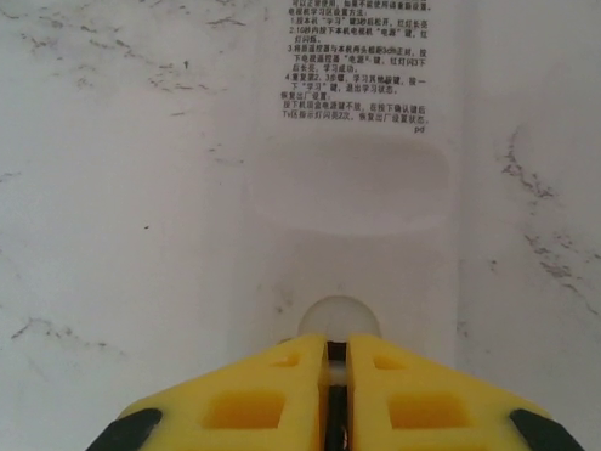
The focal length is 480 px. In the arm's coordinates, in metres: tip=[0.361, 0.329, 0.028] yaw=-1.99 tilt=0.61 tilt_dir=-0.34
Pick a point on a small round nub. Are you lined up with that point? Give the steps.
Small round nub: at (336, 319)
Where the gripper would land if lowered vertically: (341, 346)
Error right in the picture ≈ -0.001 m
Error up in the picture ≈ 0.007 m
Picture right, in the arm's axes = (cos(yaw), sin(yaw)) = (cos(-1.99), sin(-1.99)) = (-0.407, -0.913)
Picture up, in the arm's axes = (-sin(yaw), cos(yaw)) = (0.913, -0.407)
Move = error right × picture right + error up × picture up = -0.001 × (-0.407, -0.913) + 0.007 × (0.913, -0.407) = (0.007, -0.002) m
Target = tip + move = (0.361, 0.329) + (0.007, -0.002) = (0.368, 0.327) m
Length of the move = √(0.007² + (-0.002)²) = 0.007 m
Lined up (within 0.02 m)? 0.007 < 0.02, so yes
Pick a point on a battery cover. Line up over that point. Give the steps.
Battery cover: at (347, 210)
Where the gripper would land if lowered vertically: (341, 346)
Error right in the picture ≈ 0.002 m
Error up in the picture ≈ 0.030 m
Picture right, in the arm's axes = (cos(yaw), sin(yaw)) = (cos(-1.99), sin(-1.99)) = (-0.407, -0.913)
Picture up, in the arm's axes = (-sin(yaw), cos(yaw)) = (0.913, -0.407)
Move = error right × picture right + error up × picture up = 0.002 × (-0.407, -0.913) + 0.030 × (0.913, -0.407) = (0.027, -0.014) m
Target = tip + move = (0.361, 0.329) + (0.027, -0.014) = (0.388, 0.315) m
Length of the move = √(0.027² + (-0.014)²) = 0.030 m
Lined up before the move (within 0.02 m)? 0.030 ≥ 0.02, so no
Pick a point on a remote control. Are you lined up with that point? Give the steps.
Remote control: at (358, 66)
Where the gripper would land if lowered vertically: (341, 346)
Error right in the picture ≈ 0.004 m
Error up in the picture ≈ 0.067 m
Picture right, in the arm's axes = (cos(yaw), sin(yaw)) = (cos(-1.99), sin(-1.99)) = (-0.407, -0.913)
Picture up, in the arm's axes = (-sin(yaw), cos(yaw)) = (0.913, -0.407)
Move = error right × picture right + error up × picture up = 0.004 × (-0.407, -0.913) + 0.067 × (0.913, -0.407) = (0.060, -0.031) m
Target = tip + move = (0.361, 0.329) + (0.060, -0.031) = (0.421, 0.298) m
Length of the move = √(0.060² + (-0.031)²) = 0.068 m
Lined up (within 0.02 m)? 0.068 ≥ 0.02, so no
